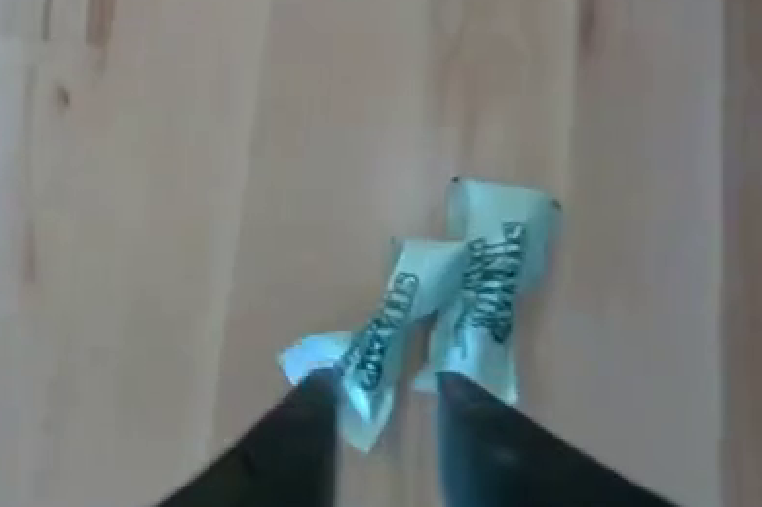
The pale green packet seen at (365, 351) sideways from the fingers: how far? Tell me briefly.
Just about 0.3 cm left.
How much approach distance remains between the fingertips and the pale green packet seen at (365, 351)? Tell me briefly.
5.0 cm more.
